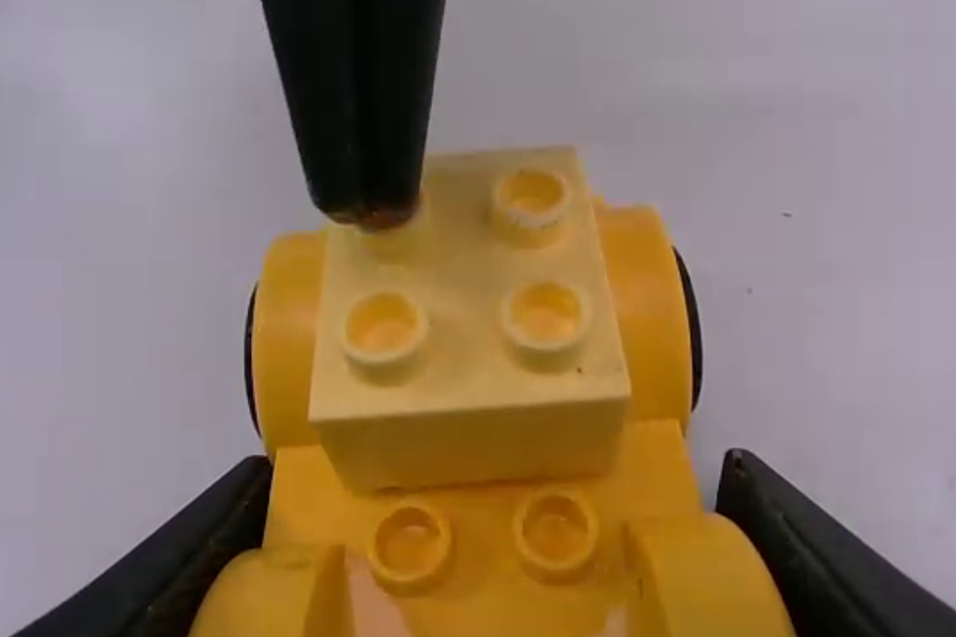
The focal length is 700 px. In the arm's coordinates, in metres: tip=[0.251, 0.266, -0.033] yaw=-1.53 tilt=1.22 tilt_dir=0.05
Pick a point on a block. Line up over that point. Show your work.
Block: pixel (469, 430)
Where the gripper would land: (497, 494)
Offset right in the image ≈ -0.002 m
Offset up in the image ≈ -0.004 m
Image right, in the arm's axes = (cos(yaw), sin(yaw)) = (cos(-1.53), sin(-1.53)) = (0.041, -0.999)
Image up, in the arm's axes = (-sin(yaw), cos(yaw)) = (0.999, 0.041)
Move = offset right × image right + offset up × image up = -0.002 × (0.041, -0.999) + (-0.004) × (0.999, 0.041) = (-0.004, 0.002) m
New position = tip + move = (0.251, 0.266) + (-0.004, 0.002) = (0.247, 0.268) m
Length of the move = √((-0.004)² + 0.002²) = 0.004 m
Lined up already (within 0.02 m)? 0.004 < 0.02, so yes
